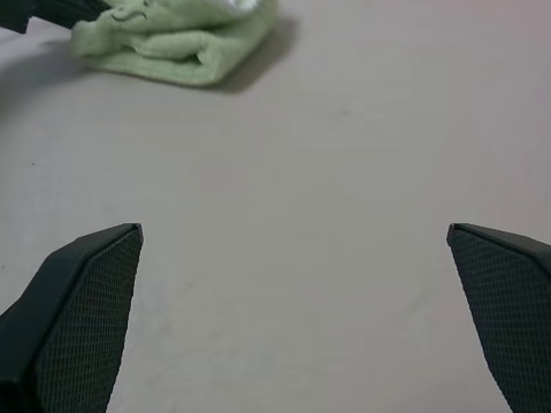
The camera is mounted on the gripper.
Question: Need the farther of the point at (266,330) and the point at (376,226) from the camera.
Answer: the point at (376,226)

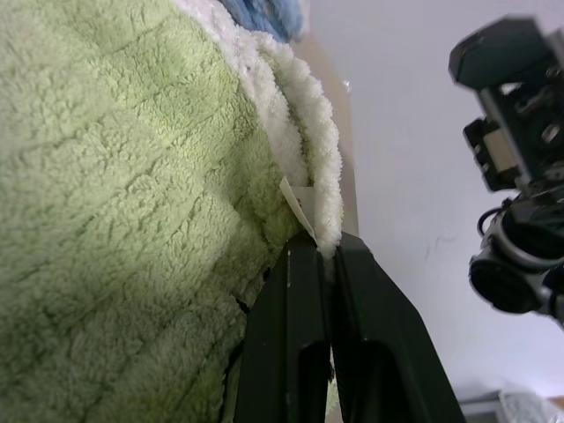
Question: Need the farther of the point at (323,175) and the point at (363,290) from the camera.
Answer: the point at (323,175)

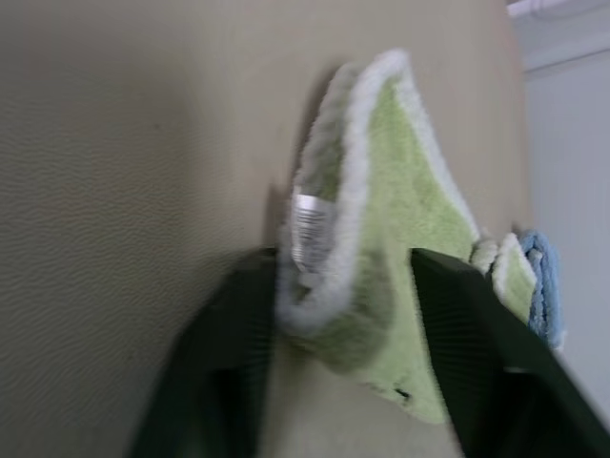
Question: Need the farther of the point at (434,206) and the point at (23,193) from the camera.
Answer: the point at (434,206)

